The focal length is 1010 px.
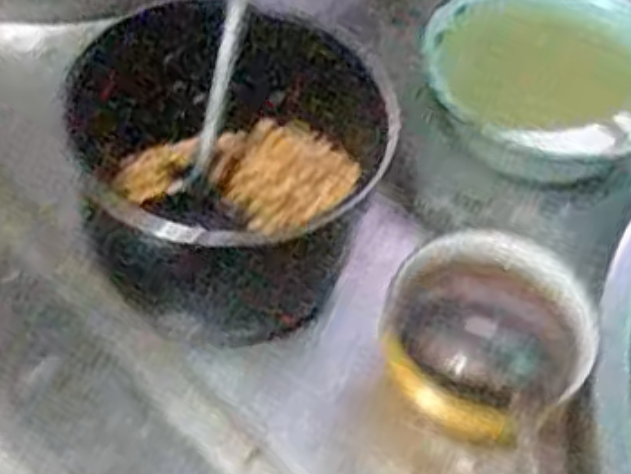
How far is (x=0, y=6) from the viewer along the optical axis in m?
1.003

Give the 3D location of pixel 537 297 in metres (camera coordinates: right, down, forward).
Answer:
(0.156, 0.043, 0.717)

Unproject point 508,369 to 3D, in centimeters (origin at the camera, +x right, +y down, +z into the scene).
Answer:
(12.8, 8.8, 67.6)

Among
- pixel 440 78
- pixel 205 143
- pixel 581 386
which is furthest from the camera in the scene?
pixel 440 78

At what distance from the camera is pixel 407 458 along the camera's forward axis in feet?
2.462

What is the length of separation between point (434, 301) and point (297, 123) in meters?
0.216

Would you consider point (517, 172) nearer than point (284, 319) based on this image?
No

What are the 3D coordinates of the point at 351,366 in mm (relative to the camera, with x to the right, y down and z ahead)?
(28, 101, 787)

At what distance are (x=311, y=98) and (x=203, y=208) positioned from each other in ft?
0.426

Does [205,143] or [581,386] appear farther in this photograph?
[205,143]

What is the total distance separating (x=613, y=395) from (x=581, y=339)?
4.7cm

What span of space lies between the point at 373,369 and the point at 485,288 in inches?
4.59

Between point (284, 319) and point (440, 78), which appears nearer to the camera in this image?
point (284, 319)

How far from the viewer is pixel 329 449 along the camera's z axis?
757 millimetres

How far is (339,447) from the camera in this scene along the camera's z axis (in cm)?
75.7

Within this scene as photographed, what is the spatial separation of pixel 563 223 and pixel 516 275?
7.86 inches

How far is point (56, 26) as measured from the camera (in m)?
1.023

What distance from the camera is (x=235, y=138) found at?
0.858m

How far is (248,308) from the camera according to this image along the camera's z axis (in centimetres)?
79.1

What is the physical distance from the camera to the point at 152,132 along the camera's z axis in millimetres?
815

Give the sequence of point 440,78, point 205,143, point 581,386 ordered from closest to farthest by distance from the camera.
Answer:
point 581,386, point 205,143, point 440,78

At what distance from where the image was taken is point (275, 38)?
0.838 meters

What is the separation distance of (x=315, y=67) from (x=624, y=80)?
0.275m
